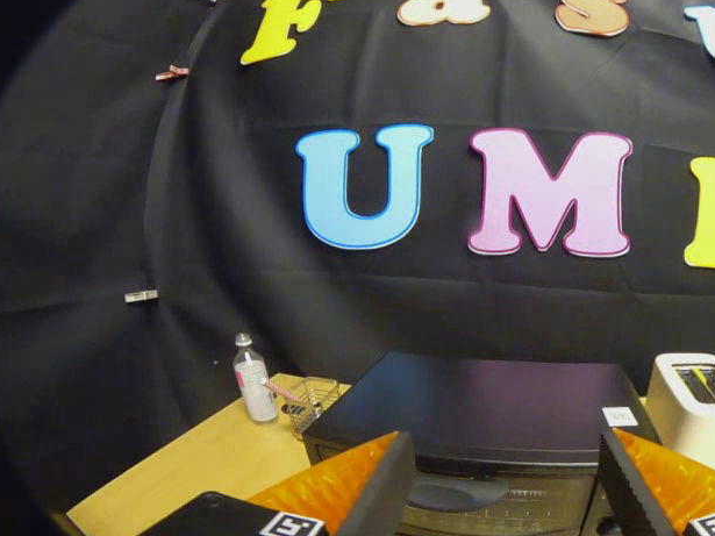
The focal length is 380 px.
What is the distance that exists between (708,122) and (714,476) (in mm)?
971

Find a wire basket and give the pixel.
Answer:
(314, 398)

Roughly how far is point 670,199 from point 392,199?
2.040 ft

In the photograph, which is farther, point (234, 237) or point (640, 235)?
point (234, 237)

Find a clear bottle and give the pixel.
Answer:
(255, 379)

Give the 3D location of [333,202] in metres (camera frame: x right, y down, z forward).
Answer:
(-0.062, -0.166, 0.860)

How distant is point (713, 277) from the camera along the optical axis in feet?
1.90

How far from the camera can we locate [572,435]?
0.801 ft

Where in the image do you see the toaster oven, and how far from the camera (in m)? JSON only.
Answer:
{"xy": [479, 452], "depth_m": 0.250}

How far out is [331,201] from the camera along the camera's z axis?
2.823 feet

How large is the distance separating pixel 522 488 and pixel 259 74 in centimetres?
111.5

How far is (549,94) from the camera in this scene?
0.68 m

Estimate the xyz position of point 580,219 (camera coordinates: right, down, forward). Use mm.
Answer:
(453, -123, 684)

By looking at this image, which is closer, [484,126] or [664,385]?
[664,385]

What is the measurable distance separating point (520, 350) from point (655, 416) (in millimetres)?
398

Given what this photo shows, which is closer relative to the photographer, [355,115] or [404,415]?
[404,415]

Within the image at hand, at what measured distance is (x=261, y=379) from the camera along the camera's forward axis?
614 mm

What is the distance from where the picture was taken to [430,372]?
0.42 meters

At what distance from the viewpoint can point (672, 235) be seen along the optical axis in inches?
24.09

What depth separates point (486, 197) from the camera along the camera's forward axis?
74.8cm

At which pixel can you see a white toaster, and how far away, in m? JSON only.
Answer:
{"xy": [703, 406], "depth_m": 0.257}
